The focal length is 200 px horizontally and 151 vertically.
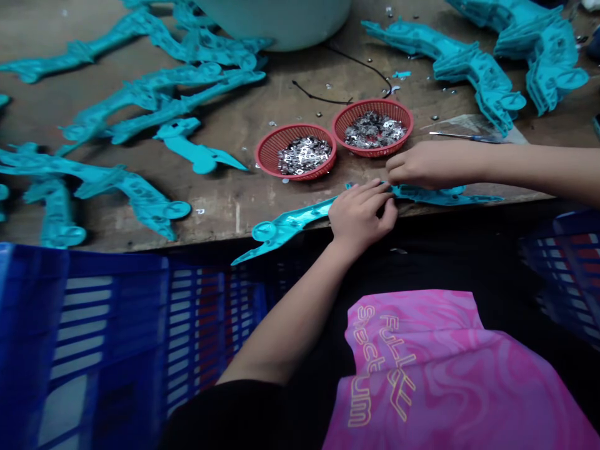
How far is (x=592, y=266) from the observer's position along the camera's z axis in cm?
16.3

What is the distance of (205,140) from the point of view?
52.8cm

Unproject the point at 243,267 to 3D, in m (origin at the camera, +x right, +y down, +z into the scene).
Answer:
(-0.146, 0.161, 0.703)

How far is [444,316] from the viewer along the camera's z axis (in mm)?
199

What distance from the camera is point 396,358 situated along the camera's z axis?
0.188 metres

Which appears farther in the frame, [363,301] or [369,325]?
[363,301]

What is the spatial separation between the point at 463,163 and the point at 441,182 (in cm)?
3.6

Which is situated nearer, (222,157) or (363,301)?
(363,301)

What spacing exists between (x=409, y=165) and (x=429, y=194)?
112 millimetres

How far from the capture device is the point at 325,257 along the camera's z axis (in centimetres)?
31.2

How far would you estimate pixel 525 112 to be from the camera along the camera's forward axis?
0.759 ft

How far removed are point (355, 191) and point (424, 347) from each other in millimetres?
265

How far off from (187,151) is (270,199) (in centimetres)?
20.9

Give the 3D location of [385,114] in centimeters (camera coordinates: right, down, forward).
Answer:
(14.5, -26.9, 33.7)

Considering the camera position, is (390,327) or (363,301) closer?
(390,327)

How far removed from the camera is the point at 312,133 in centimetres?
39.6

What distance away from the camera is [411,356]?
6.99 inches

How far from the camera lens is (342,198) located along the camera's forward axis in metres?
0.305

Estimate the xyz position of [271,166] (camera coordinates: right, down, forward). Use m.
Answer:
(-0.045, -0.142, 0.422)

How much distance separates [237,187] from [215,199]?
0.167ft

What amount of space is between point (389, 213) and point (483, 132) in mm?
271
